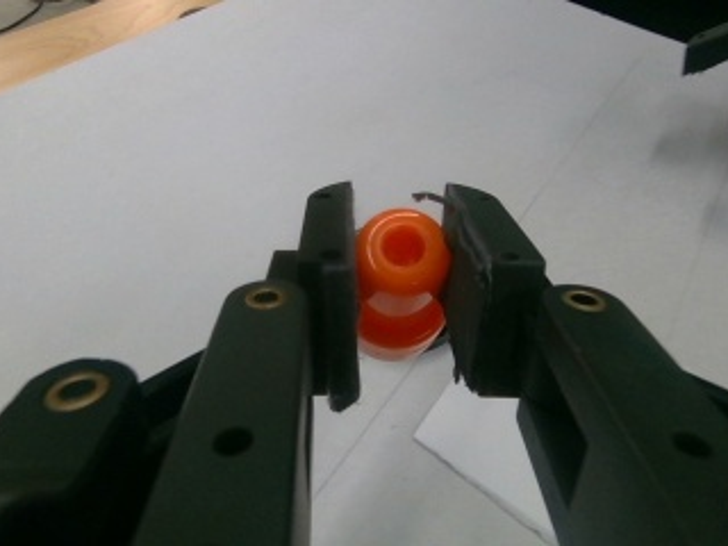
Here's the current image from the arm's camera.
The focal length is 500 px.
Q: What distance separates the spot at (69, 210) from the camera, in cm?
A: 24.6 cm
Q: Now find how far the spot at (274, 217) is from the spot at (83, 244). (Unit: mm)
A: 92 mm
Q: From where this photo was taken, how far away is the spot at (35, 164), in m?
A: 0.263 m
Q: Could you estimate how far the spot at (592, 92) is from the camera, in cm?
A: 37.2 cm
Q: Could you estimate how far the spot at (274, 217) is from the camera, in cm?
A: 25.9 cm
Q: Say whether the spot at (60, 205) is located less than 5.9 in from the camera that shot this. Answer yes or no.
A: No
